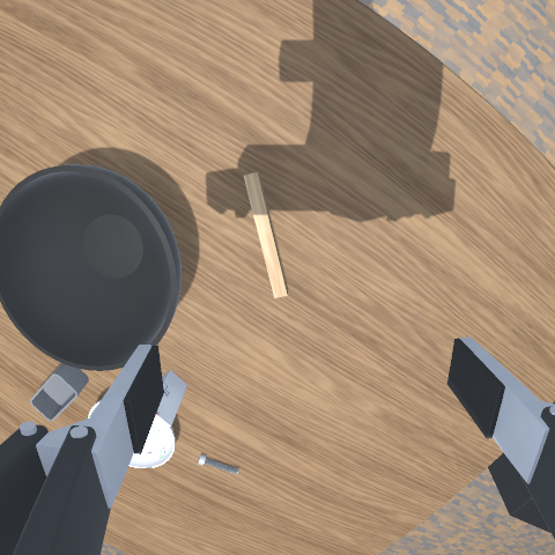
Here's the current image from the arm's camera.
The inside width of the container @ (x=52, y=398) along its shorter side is 1.2 in.
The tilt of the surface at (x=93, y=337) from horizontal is 65 deg.
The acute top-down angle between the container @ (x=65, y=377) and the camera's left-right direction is 43 deg.
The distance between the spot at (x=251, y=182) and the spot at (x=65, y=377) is 11.1 in.
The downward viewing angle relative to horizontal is 70 deg.
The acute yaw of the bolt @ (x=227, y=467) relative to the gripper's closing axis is 22 deg.
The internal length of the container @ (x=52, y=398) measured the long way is 2.5 in.
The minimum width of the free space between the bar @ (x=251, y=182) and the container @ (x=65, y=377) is 9.2 in.
